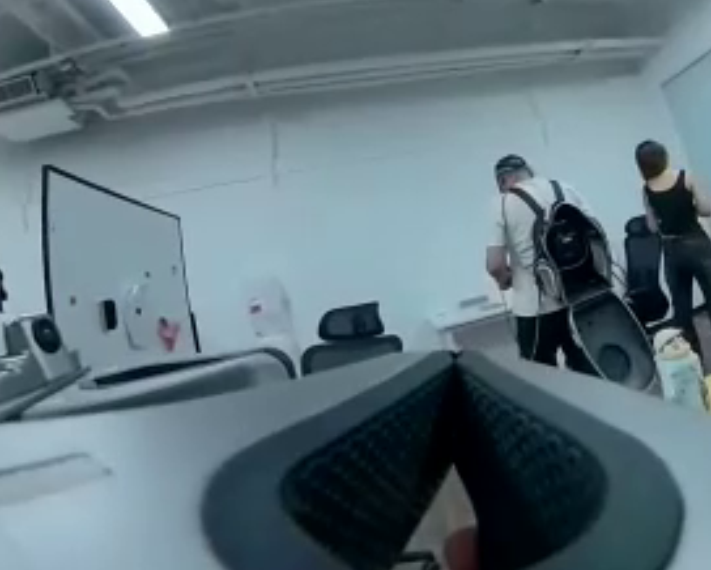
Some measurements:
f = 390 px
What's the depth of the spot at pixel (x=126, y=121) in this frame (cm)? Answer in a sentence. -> The spot at pixel (x=126, y=121) lies at roughly 345 centimeters from the camera.
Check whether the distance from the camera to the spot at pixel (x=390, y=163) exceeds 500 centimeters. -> no
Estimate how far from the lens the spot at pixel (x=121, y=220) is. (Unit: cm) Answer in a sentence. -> The distance from the camera to the spot at pixel (x=121, y=220) is 176 centimeters.
